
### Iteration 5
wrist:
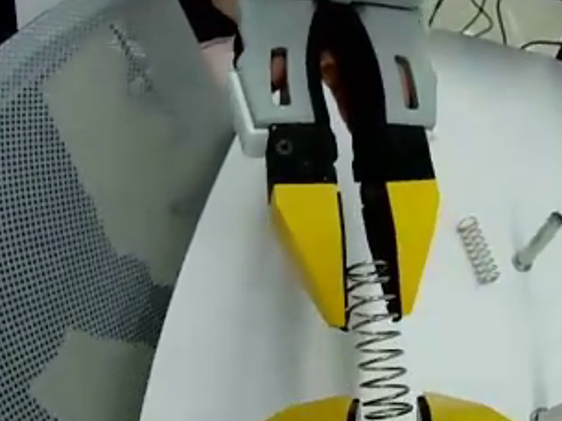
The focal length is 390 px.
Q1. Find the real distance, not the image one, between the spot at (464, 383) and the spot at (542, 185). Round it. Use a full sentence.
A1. The spot at (542, 185) lies at a distance from the spot at (464, 383) of about 21 centimetres.

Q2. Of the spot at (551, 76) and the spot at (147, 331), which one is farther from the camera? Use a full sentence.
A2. Between the spot at (147, 331) and the spot at (551, 76), the one lying at greater depth is the spot at (551, 76).

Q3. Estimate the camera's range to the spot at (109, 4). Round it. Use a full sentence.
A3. Seen from the camera, the spot at (109, 4) lies at a depth of 23 centimetres.

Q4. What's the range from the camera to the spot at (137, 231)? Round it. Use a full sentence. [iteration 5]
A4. In camera coordinates, the spot at (137, 231) has a depth of 27 centimetres.

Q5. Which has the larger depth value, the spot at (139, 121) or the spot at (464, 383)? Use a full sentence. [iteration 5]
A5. Between the spot at (139, 121) and the spot at (464, 383), the one lying at greater depth is the spot at (139, 121).


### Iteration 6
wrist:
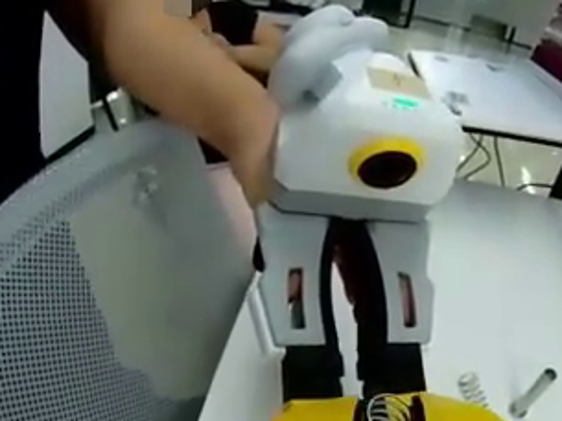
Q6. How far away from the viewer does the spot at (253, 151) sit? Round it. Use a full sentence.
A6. The estimated depth of the spot at (253, 151) from the camera is 20 centimetres.


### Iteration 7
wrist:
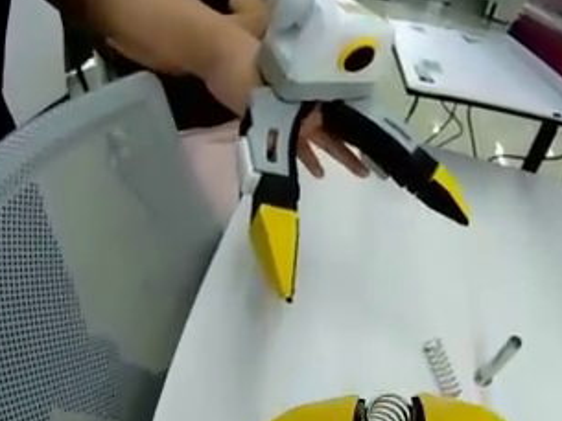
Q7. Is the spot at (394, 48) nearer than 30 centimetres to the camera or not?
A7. no


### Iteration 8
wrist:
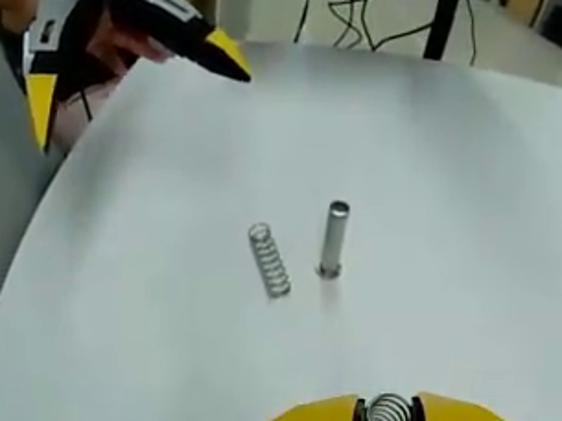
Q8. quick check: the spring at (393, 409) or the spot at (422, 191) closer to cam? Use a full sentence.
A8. In the comparison between the spring at (393, 409) and the spot at (422, 191), the closer to the camera is the spring at (393, 409).

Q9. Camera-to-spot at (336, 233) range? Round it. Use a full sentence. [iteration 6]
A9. The range from the camera to the spot at (336, 233) is 17 centimetres.

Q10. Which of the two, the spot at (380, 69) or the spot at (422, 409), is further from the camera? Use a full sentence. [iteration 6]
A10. Looking at the spot at (380, 69) and the spot at (422, 409), the one further back is the spot at (380, 69).

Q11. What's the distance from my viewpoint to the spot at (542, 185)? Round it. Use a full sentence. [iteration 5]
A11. Relative to the camera, the spot at (542, 185) sits at a depth of 30 centimetres.

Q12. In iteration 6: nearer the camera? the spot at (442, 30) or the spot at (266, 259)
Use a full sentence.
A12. Weighing the spot at (442, 30) against the spot at (266, 259) for camera distance, the nearer is the spot at (266, 259).

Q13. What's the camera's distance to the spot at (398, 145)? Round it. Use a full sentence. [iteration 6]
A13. Relative to the camera, the spot at (398, 145) sits at a depth of 13 centimetres.

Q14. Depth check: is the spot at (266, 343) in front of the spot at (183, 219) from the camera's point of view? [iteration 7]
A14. yes

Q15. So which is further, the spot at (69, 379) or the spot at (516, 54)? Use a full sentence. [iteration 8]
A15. Comparing the spot at (69, 379) with the spot at (516, 54), the object at greater depth is the spot at (516, 54).

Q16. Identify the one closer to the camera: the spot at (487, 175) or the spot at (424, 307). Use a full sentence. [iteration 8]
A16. Of the spot at (487, 175) and the spot at (424, 307), nearest the camera position is the spot at (424, 307).

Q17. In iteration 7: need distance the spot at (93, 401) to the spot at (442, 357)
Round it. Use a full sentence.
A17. Between the spot at (93, 401) and the spot at (442, 357), the distance is 27 centimetres.

